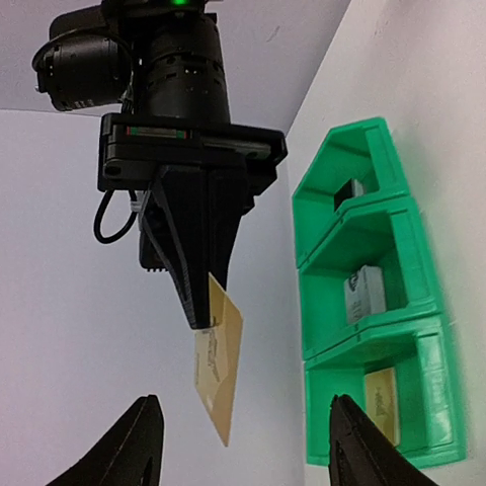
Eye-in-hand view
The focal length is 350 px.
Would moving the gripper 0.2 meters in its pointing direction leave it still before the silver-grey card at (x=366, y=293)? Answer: Yes
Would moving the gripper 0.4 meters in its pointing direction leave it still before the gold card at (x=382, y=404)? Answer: No
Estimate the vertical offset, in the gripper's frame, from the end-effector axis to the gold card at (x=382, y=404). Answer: Down 0.214 meters
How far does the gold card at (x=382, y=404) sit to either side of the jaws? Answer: Right 0.150 meters
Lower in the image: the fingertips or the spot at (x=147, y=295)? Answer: The fingertips
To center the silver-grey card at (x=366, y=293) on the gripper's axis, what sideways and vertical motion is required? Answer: Right 0.138 meters, down 0.129 meters
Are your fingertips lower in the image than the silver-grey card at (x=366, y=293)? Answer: Yes
